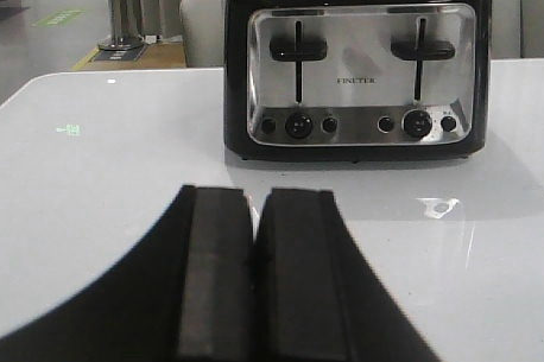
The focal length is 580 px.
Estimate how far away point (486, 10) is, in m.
0.544
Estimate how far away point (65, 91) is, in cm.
84.5
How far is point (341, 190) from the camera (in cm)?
54.8
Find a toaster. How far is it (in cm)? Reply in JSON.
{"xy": [358, 63], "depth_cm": 55.9}
